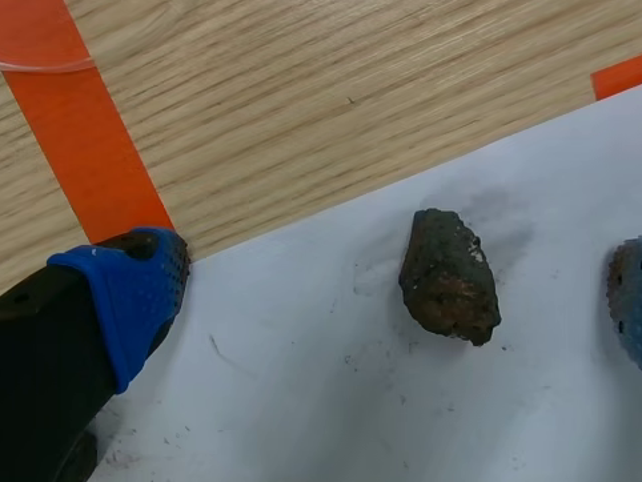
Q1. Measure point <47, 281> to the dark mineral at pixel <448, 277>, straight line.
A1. approx 7.1 cm

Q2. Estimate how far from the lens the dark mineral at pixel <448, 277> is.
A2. I'd say 10.3 cm.

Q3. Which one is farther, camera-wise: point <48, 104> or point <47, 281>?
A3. Point <48, 104> is deeper.

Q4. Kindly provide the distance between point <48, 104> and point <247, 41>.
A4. Approximately 4.7 cm.

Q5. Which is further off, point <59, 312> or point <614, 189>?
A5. I'd go with point <614, 189>.

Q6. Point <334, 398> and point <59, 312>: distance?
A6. Straight line: 7.1 cm.

